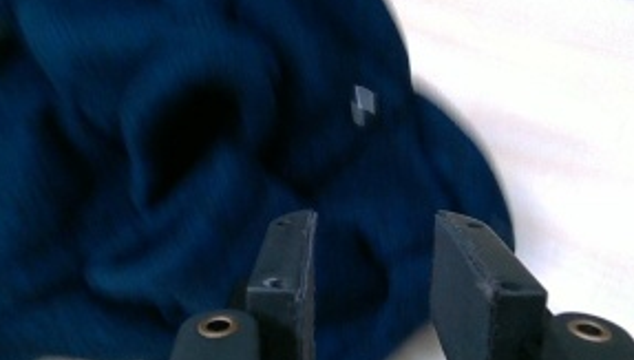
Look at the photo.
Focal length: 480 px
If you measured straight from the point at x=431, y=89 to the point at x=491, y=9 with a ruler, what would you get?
Around 2.6 in
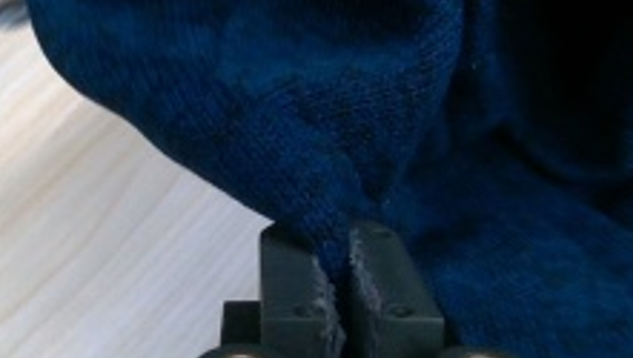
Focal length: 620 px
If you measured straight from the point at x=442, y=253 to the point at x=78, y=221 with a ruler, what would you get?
Around 7.5 in
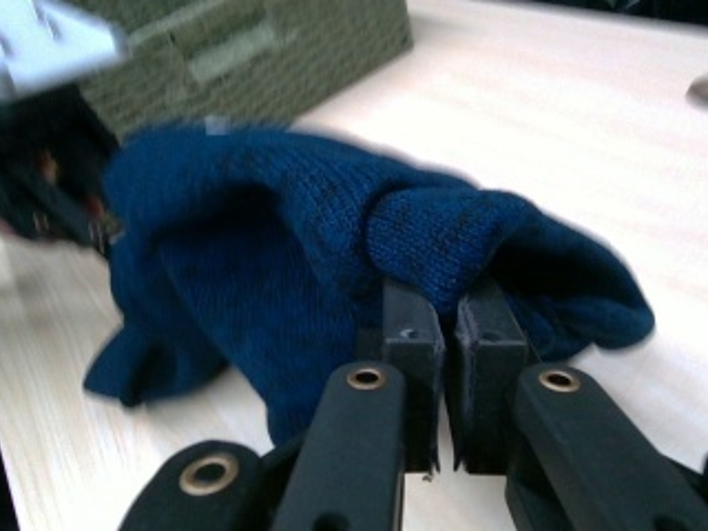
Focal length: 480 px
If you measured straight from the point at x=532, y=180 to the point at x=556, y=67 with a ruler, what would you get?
Around 6.4 in
